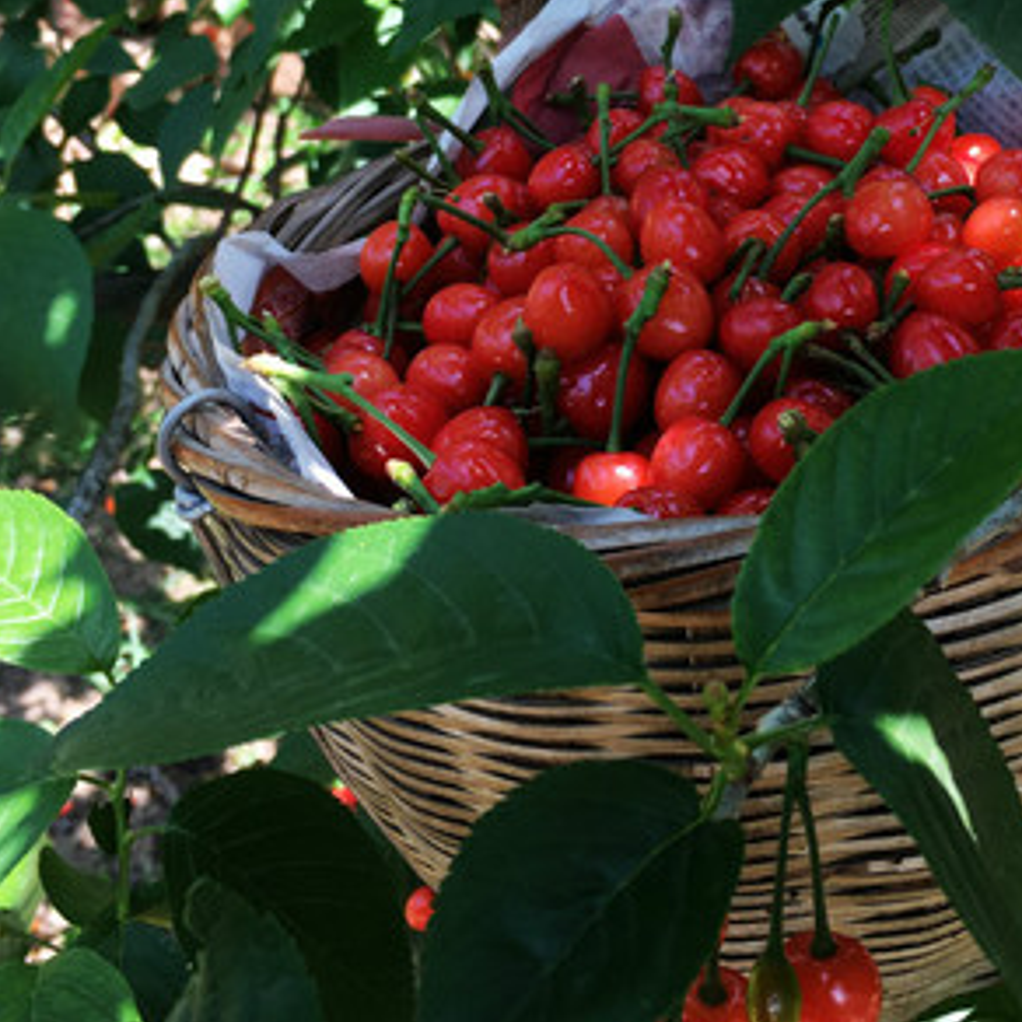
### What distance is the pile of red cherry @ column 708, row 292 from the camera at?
636 mm

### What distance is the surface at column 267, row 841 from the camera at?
496 mm

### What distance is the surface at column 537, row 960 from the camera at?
384 mm

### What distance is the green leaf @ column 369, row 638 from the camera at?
384 mm

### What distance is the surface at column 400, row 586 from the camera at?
392 mm

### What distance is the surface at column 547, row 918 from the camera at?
390 mm

